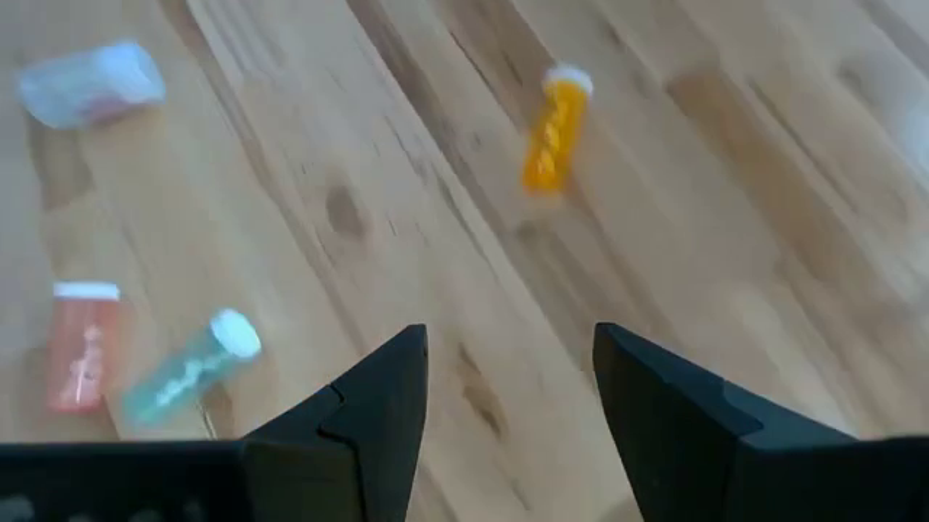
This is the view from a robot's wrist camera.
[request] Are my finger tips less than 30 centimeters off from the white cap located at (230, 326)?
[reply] yes
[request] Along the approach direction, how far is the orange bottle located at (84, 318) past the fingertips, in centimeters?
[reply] 12.3
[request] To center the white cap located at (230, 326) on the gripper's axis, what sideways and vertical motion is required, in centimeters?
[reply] left: 13.5; down: 5.8
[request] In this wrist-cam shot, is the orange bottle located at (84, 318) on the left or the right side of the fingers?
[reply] left
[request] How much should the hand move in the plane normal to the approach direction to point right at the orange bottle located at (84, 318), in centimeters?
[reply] left: 21.6; down: 5.8
